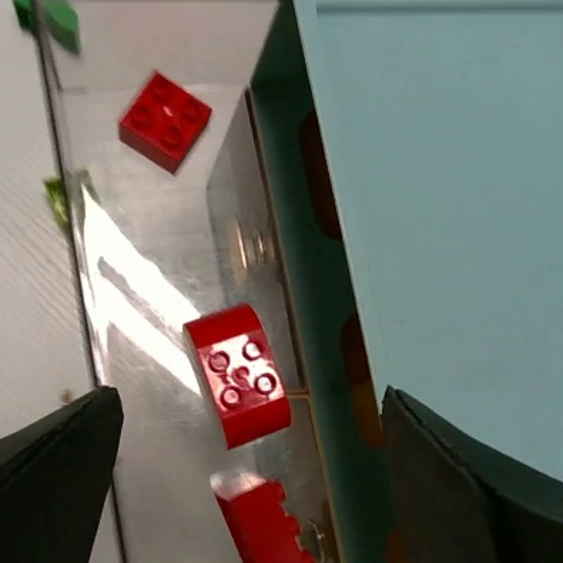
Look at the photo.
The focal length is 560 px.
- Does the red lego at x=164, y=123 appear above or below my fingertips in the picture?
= above
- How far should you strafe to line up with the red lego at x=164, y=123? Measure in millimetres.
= left 44
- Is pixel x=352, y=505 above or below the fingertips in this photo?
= below
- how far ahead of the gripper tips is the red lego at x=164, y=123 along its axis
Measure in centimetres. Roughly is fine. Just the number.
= 15
